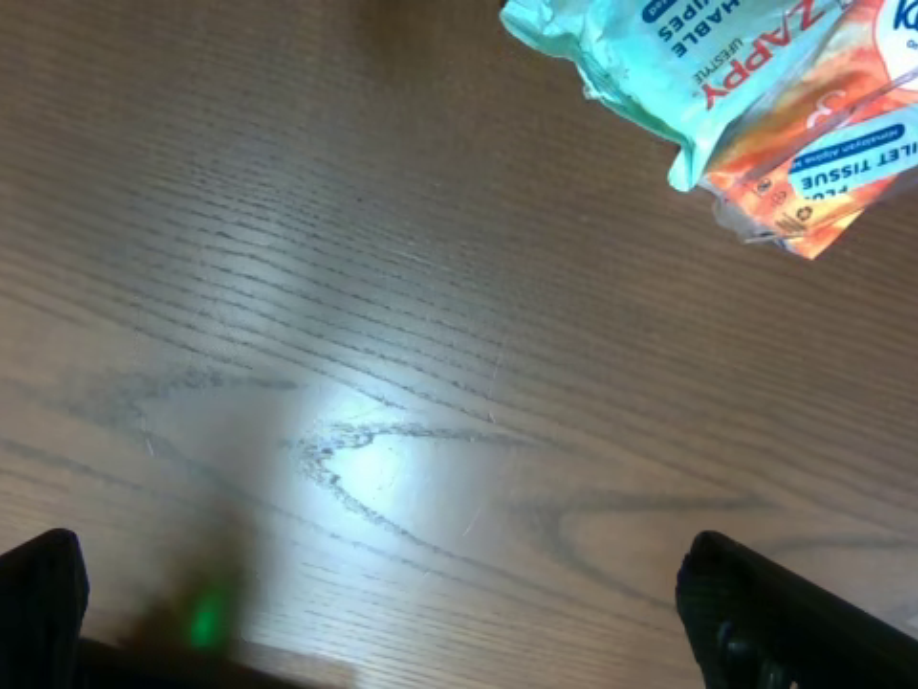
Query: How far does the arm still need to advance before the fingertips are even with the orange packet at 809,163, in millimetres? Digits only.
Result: 124
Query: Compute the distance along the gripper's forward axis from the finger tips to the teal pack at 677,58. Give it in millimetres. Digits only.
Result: 119
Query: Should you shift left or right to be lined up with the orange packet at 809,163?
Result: right
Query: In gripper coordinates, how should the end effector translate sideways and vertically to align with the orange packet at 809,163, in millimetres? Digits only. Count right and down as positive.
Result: [132, -39]
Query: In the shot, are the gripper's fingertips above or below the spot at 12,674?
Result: above
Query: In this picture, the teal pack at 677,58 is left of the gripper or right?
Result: right
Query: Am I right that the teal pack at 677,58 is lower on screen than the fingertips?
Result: no
